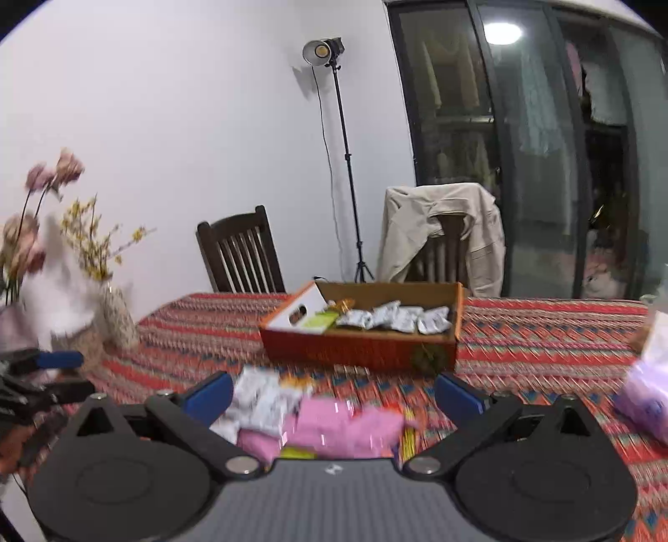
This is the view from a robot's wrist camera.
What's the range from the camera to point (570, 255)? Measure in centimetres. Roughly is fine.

164 cm

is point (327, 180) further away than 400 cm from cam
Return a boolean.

false

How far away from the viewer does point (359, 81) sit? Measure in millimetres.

1567 mm

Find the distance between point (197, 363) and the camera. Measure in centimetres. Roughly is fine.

56 cm

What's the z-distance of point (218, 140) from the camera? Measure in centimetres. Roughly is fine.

105 cm

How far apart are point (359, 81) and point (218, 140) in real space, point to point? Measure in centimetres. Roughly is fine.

107 cm

